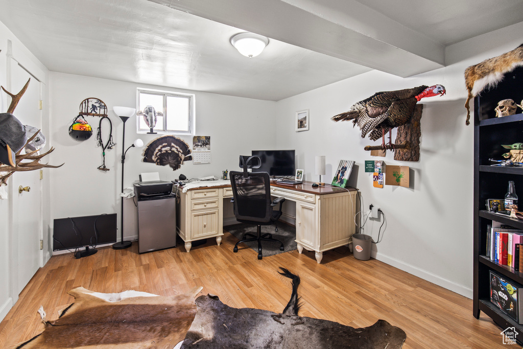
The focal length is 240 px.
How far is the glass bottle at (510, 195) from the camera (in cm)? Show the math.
Edges: (510, 180), (510, 211)
Physical size ≈ 22.3 cm
Size in pixels = 211 − 180 = 31 px
Depth = focal length × physical size / size in pixels = 240 × 22.3 / 31 = 172.6 cm
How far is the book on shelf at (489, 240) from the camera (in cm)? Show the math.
Edges: (489, 224), (488, 256)
Physical size ≈ 24.6 cm
Size in pixels = √((489 − 488)² + (256 − 224)²) = 32 px
Depth = focal length × physical size / size in pixels = 240 × 24.6 / 32 = 184.5 cm
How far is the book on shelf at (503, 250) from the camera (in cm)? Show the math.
Edges: (503, 232), (502, 264)
Physical size ≈ 23.2 cm
Size in pixels = √((503 − 502)² + (264 − 232)²) = 32 px
Depth = focal length × physical size / size in pixels = 240 × 23.2 / 32 = 174.0 cm
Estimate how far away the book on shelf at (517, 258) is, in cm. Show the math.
Edges: (519, 243), (517, 270)
Physical size ≈ 18.4 cm
Size in pixels = √((519 − 517)² + (270 − 243)²) = 27 px
Depth = focal length × physical size / size in pixels = 240 × 18.4 / 27 = 163.6 cm
